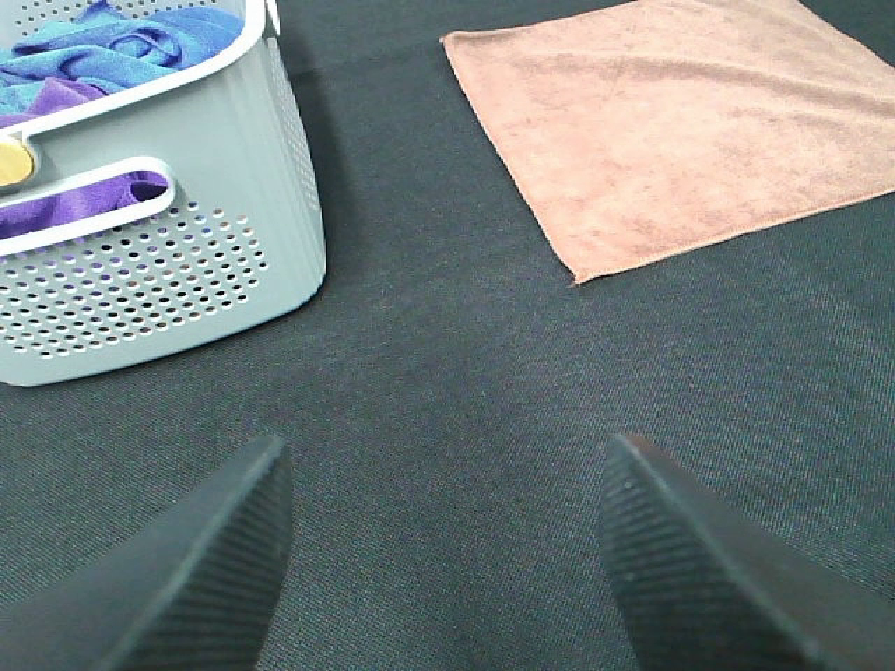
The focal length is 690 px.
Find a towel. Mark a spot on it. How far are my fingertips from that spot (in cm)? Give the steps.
Where the fingertips would meet: pixel (444, 486), depth ≈ 12.1 cm
Towel: pixel (660, 129), depth ≈ 56.0 cm
Forward = object depth − fingertip depth = 56.0 − 12.1 = 43.9 cm
Right of the fingertips ≈ 17.4 cm
Down from the fingertips ≈ -17.4 cm
Straight-line distance = √(forward² + right² + down²) = √(43.9² + 17.4² + (-17.4)²) = 50.3 cm
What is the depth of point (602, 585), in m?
0.341
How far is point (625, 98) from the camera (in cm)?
59.1
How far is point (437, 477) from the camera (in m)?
0.387
